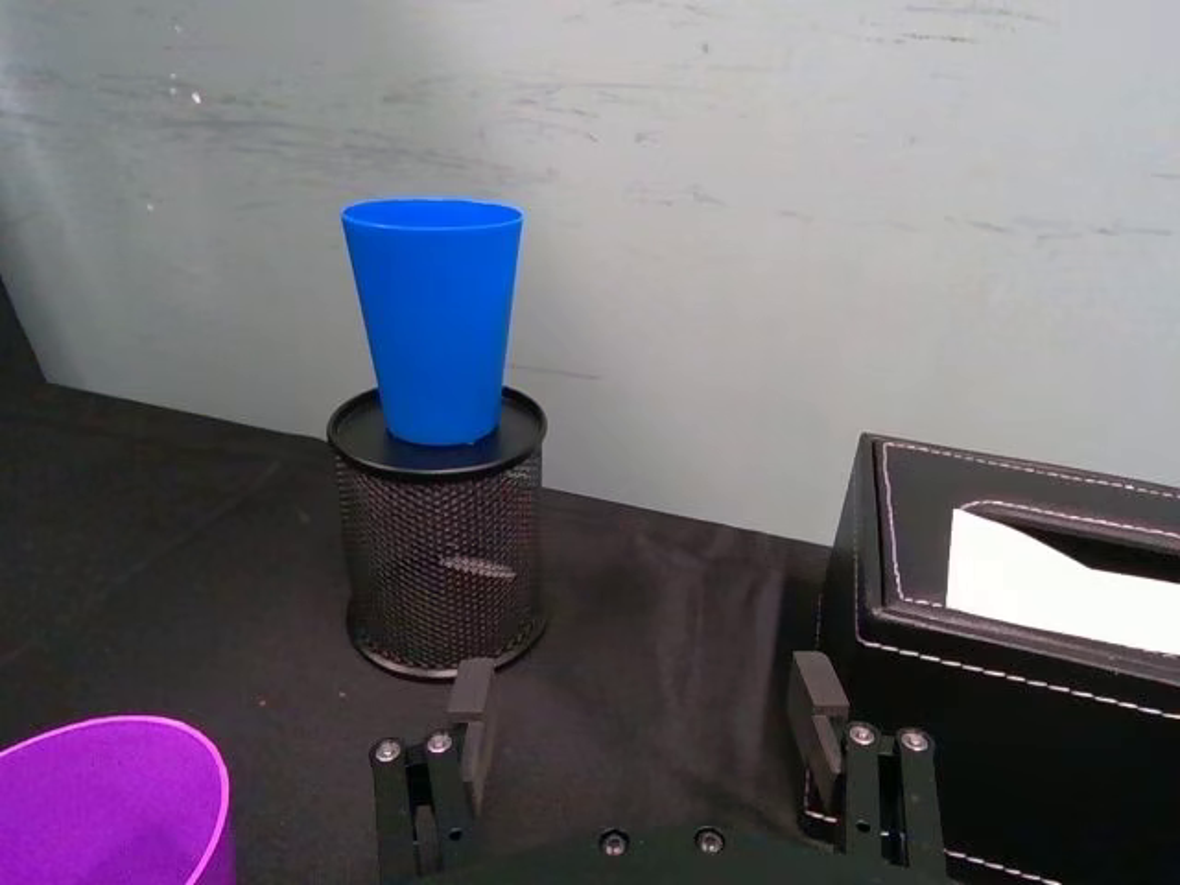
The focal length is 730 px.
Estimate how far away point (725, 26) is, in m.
0.570
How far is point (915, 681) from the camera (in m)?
0.204
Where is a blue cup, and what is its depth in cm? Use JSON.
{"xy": [432, 259], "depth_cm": 23.0}
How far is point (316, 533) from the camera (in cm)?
37.9
